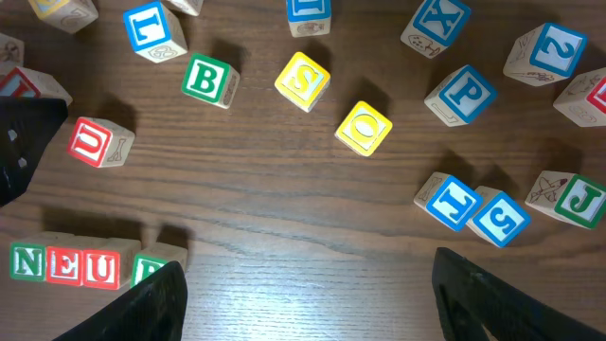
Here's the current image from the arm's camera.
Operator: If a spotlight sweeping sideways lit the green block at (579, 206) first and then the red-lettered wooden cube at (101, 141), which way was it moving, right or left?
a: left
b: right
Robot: a
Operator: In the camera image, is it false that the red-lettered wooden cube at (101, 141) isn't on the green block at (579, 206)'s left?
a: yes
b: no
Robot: a
